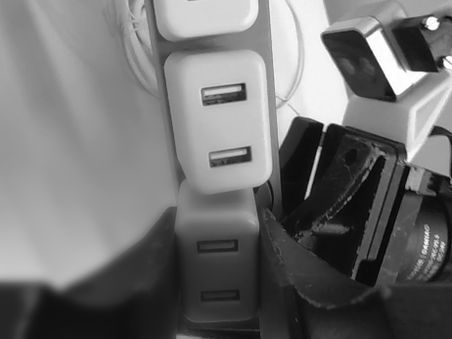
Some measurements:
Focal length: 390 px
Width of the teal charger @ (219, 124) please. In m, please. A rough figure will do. about 0.03 m
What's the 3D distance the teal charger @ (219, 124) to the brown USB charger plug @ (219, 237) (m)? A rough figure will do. about 0.03 m
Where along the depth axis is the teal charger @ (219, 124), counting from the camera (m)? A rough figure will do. about 0.10 m
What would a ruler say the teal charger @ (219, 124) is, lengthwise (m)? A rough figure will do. about 0.04 m
